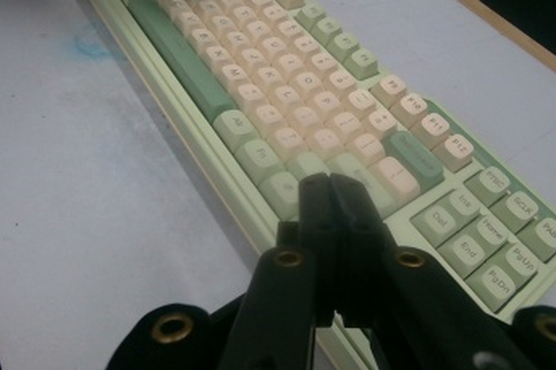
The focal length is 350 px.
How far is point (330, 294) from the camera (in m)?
0.082
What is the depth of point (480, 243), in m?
0.174
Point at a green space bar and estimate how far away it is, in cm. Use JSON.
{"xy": [209, 94], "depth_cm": 19.3}
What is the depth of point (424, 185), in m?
0.188
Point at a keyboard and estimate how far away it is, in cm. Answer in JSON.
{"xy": [286, 107], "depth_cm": 20.0}
